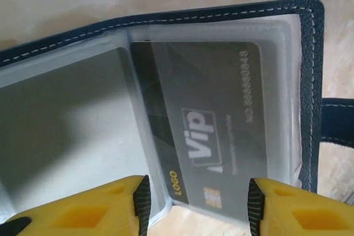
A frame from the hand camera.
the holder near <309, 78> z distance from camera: 102 millimetres
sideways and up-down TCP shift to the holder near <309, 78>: right 40 millimetres, then up 30 millimetres
